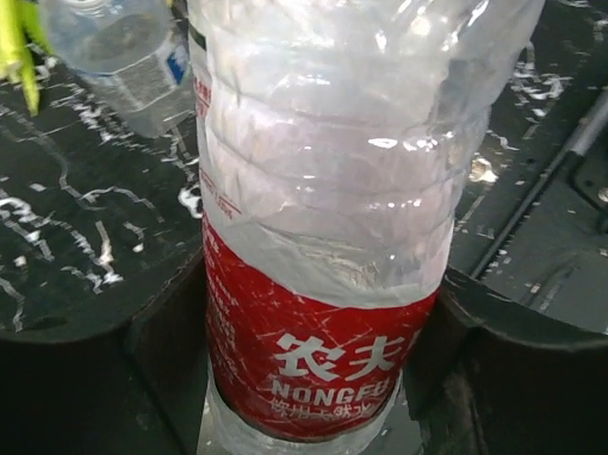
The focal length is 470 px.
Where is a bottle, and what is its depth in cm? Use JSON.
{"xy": [107, 22], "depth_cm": 23.3}
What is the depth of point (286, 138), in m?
0.07
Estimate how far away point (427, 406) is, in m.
0.10
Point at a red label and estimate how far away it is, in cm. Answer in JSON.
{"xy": [305, 367], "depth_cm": 8.8}
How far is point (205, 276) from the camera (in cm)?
11.5
